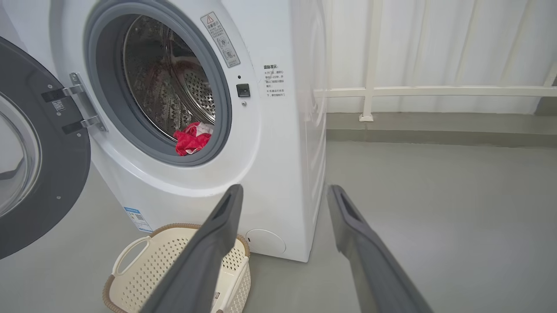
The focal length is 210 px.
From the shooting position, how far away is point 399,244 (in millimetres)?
590

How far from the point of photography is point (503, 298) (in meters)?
0.438

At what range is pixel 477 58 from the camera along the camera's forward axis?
37.11 inches

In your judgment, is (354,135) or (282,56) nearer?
(282,56)

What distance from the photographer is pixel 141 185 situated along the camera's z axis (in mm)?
556

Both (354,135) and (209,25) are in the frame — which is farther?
(354,135)

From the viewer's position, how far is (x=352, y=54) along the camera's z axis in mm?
1081

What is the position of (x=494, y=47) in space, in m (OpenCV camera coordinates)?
(0.984, -0.585, 0.911)

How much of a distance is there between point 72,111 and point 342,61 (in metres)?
1.121

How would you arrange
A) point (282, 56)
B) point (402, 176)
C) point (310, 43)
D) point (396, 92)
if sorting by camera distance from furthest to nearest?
point (396, 92) → point (402, 176) → point (310, 43) → point (282, 56)

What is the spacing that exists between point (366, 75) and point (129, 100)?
3.352 feet

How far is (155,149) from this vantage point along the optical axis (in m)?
0.500

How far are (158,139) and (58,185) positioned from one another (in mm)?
226

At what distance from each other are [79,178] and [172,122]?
0.998 feet

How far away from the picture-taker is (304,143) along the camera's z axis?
390 mm

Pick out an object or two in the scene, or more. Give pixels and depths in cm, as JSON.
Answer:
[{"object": "clothes", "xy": [192, 138], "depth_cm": 53.5}]

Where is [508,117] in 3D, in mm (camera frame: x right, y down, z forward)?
(1146, -288, 1008)

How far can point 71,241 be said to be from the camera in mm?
759
